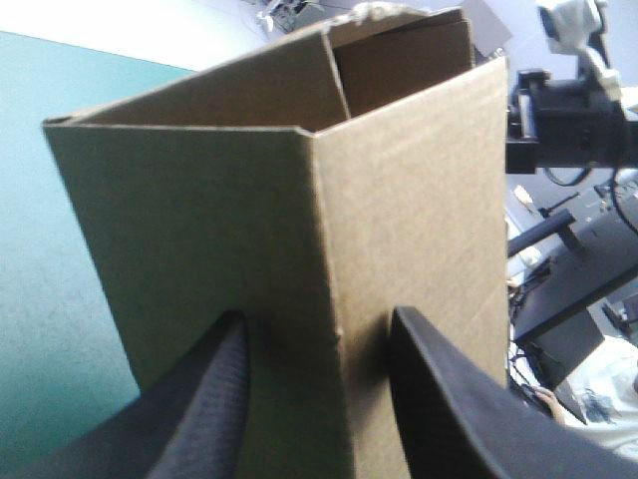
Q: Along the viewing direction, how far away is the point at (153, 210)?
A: approx. 128 millimeters
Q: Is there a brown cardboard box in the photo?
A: Yes, a brown cardboard box is in view.
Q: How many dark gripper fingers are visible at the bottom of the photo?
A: Two gripper fingers.
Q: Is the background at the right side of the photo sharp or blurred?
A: The background at the right side is blurred.
